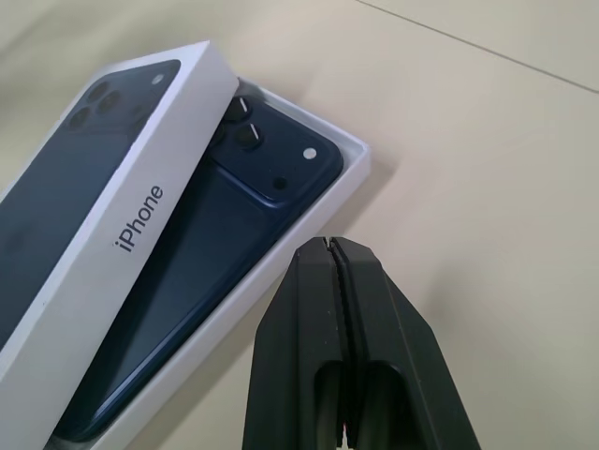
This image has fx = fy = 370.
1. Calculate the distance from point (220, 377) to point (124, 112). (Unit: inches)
4.4 inches
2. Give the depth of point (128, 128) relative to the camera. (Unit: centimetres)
14.2 centimetres
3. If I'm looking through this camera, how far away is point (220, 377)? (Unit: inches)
5.5 inches
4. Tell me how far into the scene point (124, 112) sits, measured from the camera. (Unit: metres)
0.150 metres
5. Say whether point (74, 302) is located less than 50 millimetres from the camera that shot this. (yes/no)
No
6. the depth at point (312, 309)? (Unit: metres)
0.065 metres
